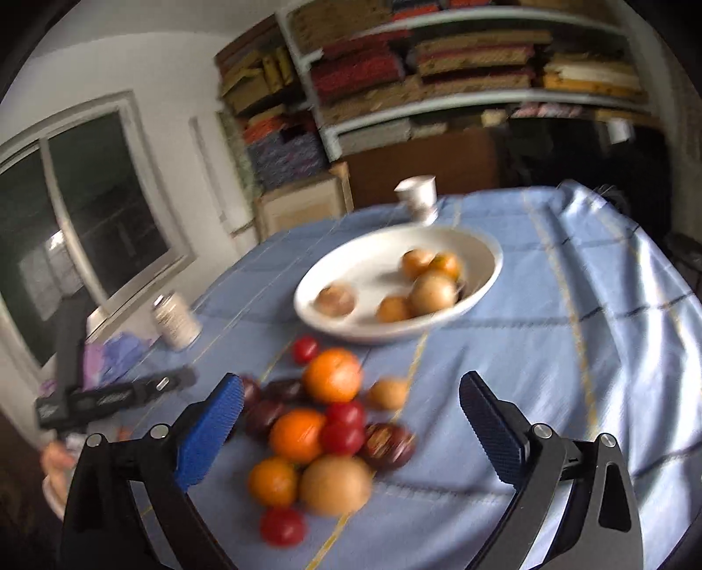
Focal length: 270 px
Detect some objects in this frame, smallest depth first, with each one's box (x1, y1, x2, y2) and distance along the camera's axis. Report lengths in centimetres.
1. brown round fruit: [299, 456, 372, 517]; 13.6 cm
2. orange fruit: [247, 457, 299, 507]; 14.4 cm
3. red cherry tomato: [320, 423, 365, 456]; 15.5 cm
4. brown round fruit: [359, 423, 416, 471]; 15.9 cm
5. orange fruit: [269, 408, 326, 464]; 16.3 cm
6. red cherry tomato: [326, 400, 367, 428]; 18.5 cm
7. dark red fruit: [245, 400, 286, 441]; 19.1 cm
8. brown round fruit: [368, 377, 409, 410]; 19.5 cm
9. orange fruit: [302, 348, 363, 404]; 20.6 cm
10. brown round fruit: [408, 271, 458, 316]; 23.6 cm
11. brown round fruit: [376, 296, 412, 323]; 25.8 cm
12. red cherry tomato: [292, 336, 319, 365]; 26.6 cm
13. orange fruit: [428, 252, 462, 281]; 28.7 cm
14. brown round fruit: [314, 283, 356, 318]; 30.3 cm
15. brown round fruit: [401, 249, 434, 281]; 32.2 cm
16. white can: [153, 292, 202, 351]; 37.8 cm
17. white paper cup: [394, 175, 438, 225]; 48.2 cm

